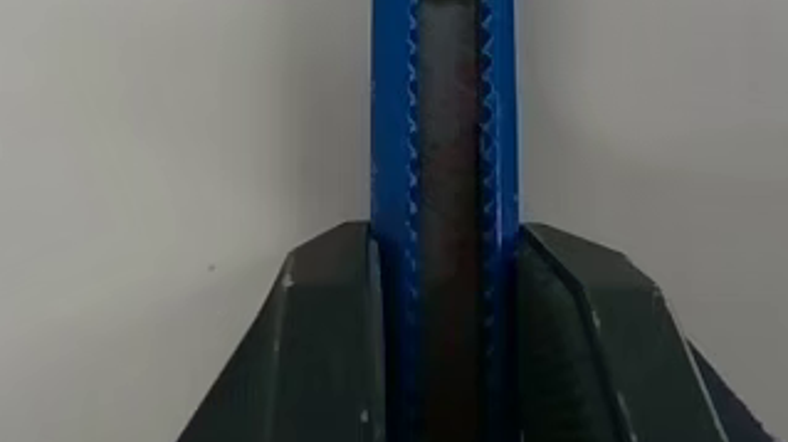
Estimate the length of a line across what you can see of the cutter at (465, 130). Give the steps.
Physical size ≈ 1.4 cm
Endpoints: (371, 131), (517, 130)
Size in pixels = sqrt((517 - 371)^2 + (131 - 130)^2) = 146 px
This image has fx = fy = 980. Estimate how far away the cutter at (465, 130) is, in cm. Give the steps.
Depth = focal length * physical size / size in pixels = 980 * 1.4 / 146 = 9.4 cm
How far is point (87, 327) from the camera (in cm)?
9.9
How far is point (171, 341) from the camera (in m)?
0.10
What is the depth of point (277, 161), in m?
0.10
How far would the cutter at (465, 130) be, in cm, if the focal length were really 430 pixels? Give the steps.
Depth = focal length * physical size / size in pixels = 430 * 1.4 / 146 = 4.1 cm
